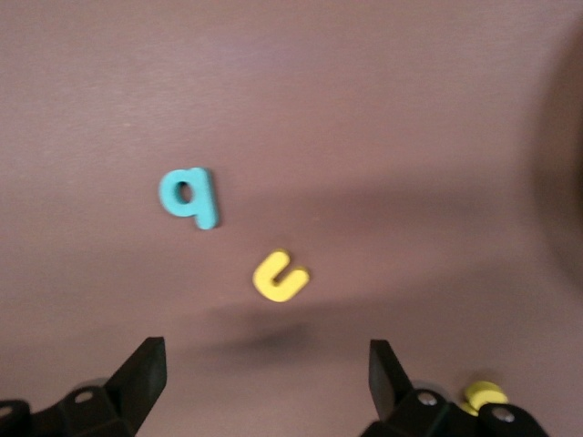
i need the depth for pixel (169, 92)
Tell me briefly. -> Roughly 0.176 m.
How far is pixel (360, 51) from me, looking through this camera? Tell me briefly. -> Roughly 0.171 m from the viewpoint.
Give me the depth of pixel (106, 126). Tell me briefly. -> 0.179 m or so.
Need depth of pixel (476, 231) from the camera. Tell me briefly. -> The camera is 0.186 m from pixel (476, 231).
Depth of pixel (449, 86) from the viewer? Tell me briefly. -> 0.173 m, roughly.
